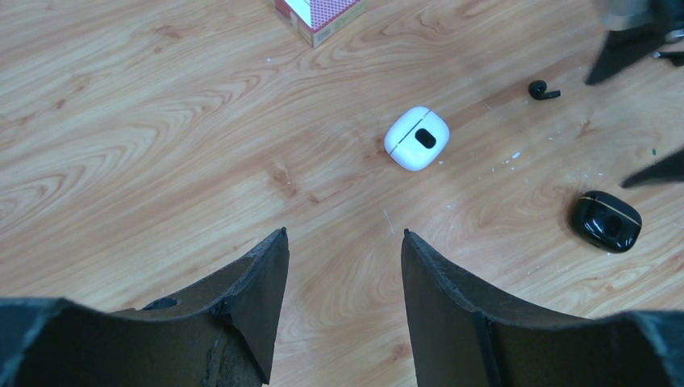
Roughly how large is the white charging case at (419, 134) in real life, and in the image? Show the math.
Actual size ≈ 5.3 cm
Endpoints: (397, 161), (437, 115)
Apparent size = √((437 - 397)² + (161 - 115)²) = 61 px
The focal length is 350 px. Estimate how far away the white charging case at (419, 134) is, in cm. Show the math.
Depth = focal length × actual size / apparent size = 350 × 5.3 / 61 = 30.4 cm
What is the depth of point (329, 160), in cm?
30.7
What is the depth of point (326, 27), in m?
0.315
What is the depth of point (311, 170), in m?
0.304
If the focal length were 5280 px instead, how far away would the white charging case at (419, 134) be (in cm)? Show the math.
Depth = focal length × actual size / apparent size = 5280 × 5.3 / 61 = 458.8 cm
